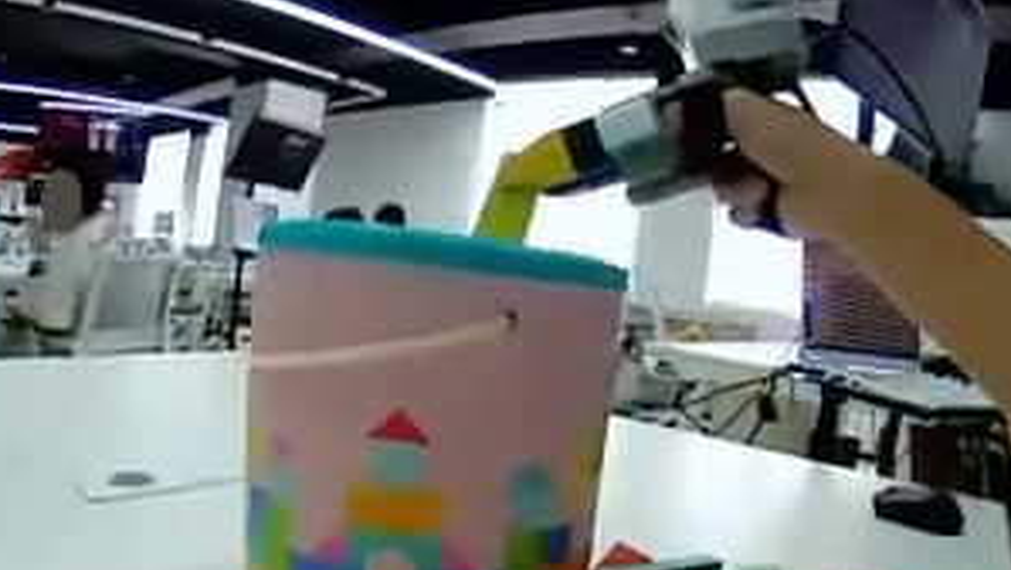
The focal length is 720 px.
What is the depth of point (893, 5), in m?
0.849
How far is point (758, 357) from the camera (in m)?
2.490
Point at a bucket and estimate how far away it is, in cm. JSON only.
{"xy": [432, 371], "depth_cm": 29.2}
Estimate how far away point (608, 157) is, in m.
0.365
